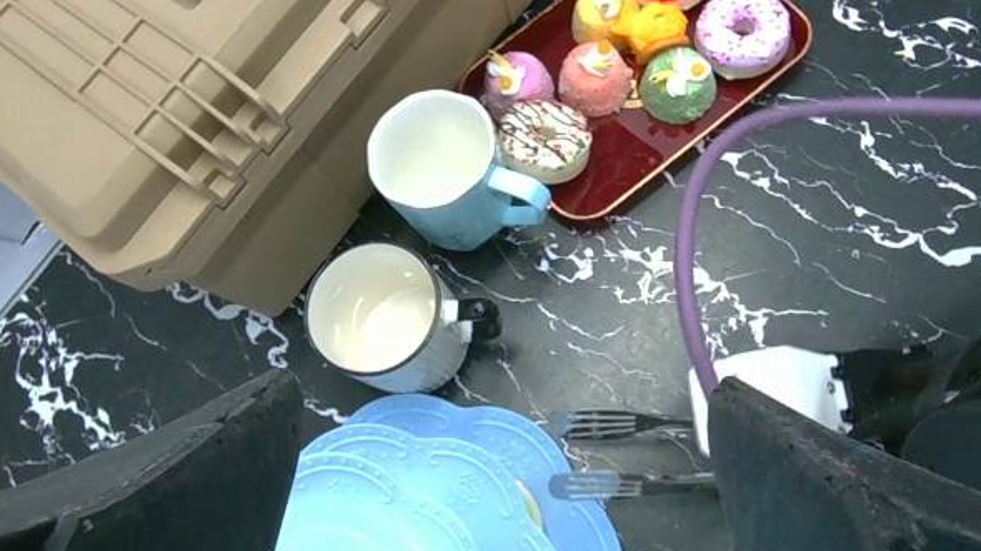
Q: how far forward must the claw go to be level with the dark-red tray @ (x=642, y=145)
I need it in mm. Just the number.
A: 354
Q: left or right for the tan toolbox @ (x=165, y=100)
A: left
Q: how far is the green donut off the gripper centerline, left or right? I need it in mm. Just the number. Positive means right.
A: 125
Q: On which side, left or right, of the fingers is the dark-red tray?
A: right
Q: The light-blue mug @ (x=440, y=178) sideways from the fingers: how far? I need it in mm. Just the number. Positive means right.
A: -43
Q: Distance of the white mug @ (x=392, y=328) from the gripper fingertips? I need it in mm. Just the number.
A: 303
